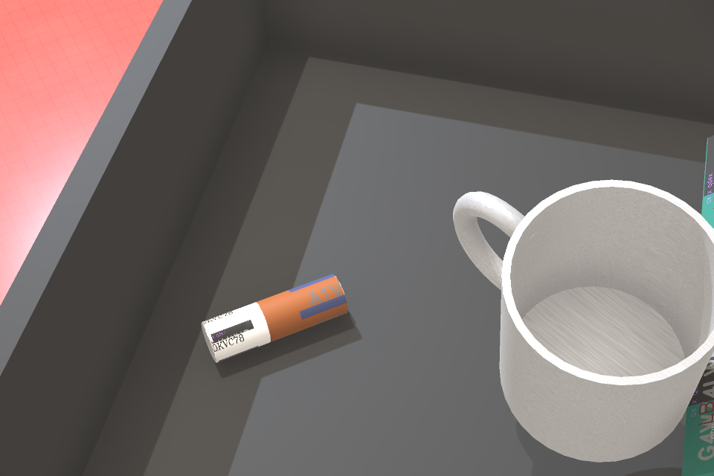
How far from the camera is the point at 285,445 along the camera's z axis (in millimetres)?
522

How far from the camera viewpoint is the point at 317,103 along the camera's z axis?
0.66 m

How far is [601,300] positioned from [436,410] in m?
0.10

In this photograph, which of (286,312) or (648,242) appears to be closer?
(648,242)

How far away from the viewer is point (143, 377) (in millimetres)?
545

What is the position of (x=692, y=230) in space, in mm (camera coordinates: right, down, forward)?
(124, -3, 412)

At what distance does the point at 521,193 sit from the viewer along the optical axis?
0.61m

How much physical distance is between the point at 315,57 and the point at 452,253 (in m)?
0.17

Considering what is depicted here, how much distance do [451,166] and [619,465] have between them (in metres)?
0.20

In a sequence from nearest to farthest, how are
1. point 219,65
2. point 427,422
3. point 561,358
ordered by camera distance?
point 561,358, point 427,422, point 219,65

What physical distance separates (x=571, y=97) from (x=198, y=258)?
24.1 cm

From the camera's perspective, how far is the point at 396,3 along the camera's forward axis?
64.2 centimetres

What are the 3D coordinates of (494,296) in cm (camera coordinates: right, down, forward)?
(7.1, 3.0, 57.3)

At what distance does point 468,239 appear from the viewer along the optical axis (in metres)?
0.47

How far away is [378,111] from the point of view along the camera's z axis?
65.4cm

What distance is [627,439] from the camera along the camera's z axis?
43.4 centimetres

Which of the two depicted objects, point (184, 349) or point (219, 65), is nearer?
point (184, 349)

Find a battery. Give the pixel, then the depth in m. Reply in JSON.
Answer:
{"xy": [274, 317], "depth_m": 0.542}
